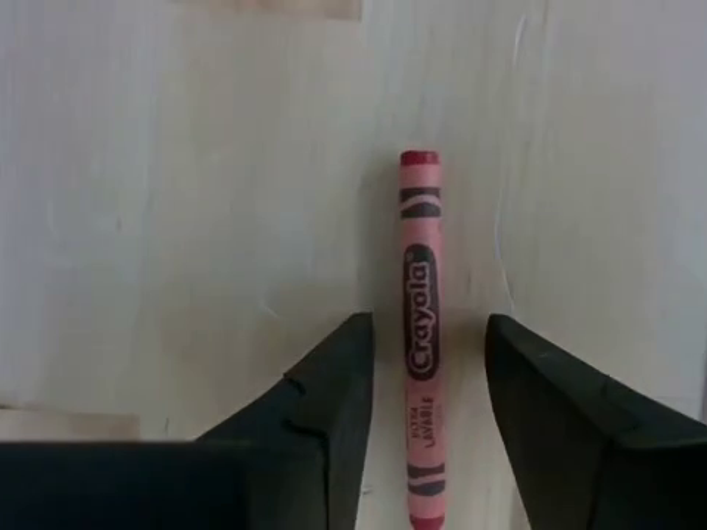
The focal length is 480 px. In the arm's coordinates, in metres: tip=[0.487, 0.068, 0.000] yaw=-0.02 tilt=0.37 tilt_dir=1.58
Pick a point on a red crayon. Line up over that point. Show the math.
Red crayon: at (417, 295)
Where the gripper would land: (437, 344)
Offset right in the image: about -0.005 m
Offset up in the image: about 0.012 m
Image right, in the arm's axes = (cos(yaw), sin(yaw)) = (cos(-0.02), sin(-0.02)) = (1.000, -0.020)
Image up, in the arm's axes = (-sin(yaw), cos(yaw)) = (0.020, 1.000)
Move = offset right * image right + offset up * image up = -0.005 * (1.000, -0.020) + 0.012 * (0.020, 1.000) = (-0.005, 0.012) m
Target = tip + move = (0.487, 0.068) + (-0.005, 0.012) = (0.482, 0.080) m
Length of the move = sqrt((-0.005)^2 + 0.012^2) = 0.013 m
Already lined up (within 0.02 m)? 0.013 < 0.02, so yes
